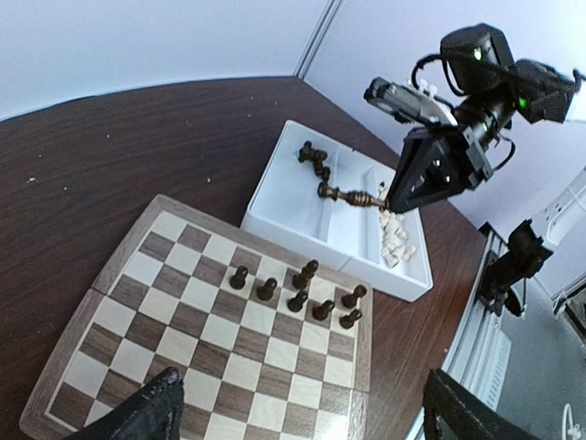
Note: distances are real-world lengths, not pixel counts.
As the crow flies, the spot at (316, 199) to the spot at (222, 82) is 39 cm.
Along the camera's viewing axis, the spot at (347, 373) is 29 cm out.
The spot at (190, 324) and the spot at (347, 373) are 16 cm apart.
The estimated depth of the spot at (222, 82) from the camera is 64 cm.
